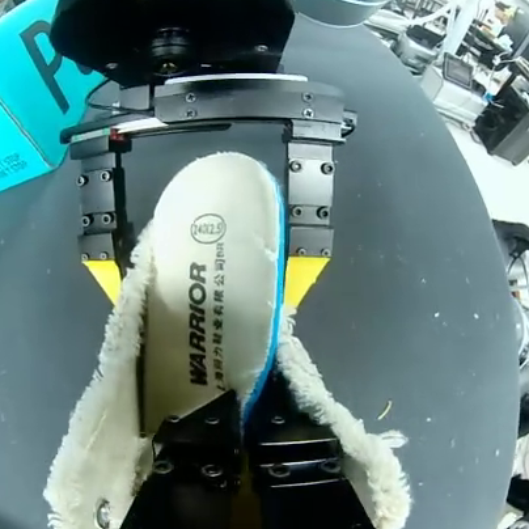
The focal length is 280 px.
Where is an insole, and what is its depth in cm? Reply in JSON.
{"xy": [214, 303], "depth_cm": 10.6}
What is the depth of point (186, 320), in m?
0.106
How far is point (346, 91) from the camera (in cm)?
20.8
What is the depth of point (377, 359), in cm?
14.9
